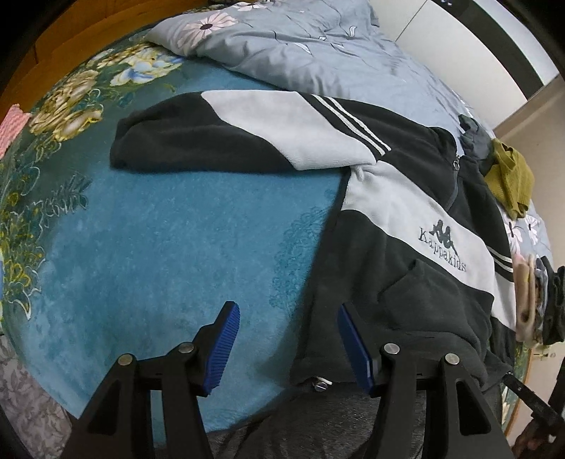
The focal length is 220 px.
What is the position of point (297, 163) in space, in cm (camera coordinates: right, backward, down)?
(1.4, -23.7, -9.7)

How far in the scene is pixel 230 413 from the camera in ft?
0.52

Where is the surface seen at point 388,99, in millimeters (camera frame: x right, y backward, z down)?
(210, -327, -300)

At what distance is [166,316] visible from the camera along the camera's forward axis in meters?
0.17

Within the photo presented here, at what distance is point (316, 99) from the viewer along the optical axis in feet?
0.88

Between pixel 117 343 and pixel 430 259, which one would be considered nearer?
pixel 117 343

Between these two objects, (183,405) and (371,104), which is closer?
(183,405)

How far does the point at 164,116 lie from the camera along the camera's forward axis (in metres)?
0.21

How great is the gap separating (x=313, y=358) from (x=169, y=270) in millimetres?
152

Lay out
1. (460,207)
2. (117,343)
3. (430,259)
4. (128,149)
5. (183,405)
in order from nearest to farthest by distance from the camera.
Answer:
(183,405)
(117,343)
(128,149)
(430,259)
(460,207)

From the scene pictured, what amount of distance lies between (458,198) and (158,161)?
19.15 inches

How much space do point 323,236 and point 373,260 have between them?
0.200ft

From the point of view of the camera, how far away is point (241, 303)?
19.6 centimetres

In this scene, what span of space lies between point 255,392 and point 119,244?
20.2 centimetres

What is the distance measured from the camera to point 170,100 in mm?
204

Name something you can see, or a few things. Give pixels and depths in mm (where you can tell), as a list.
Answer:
- olive garment (509, 177)
- grey-blue floral quilt (300, 46)
- teal floral blanket (170, 226): 198 mm

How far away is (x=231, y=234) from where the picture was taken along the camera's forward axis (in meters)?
0.21

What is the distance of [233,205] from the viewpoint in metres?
0.22
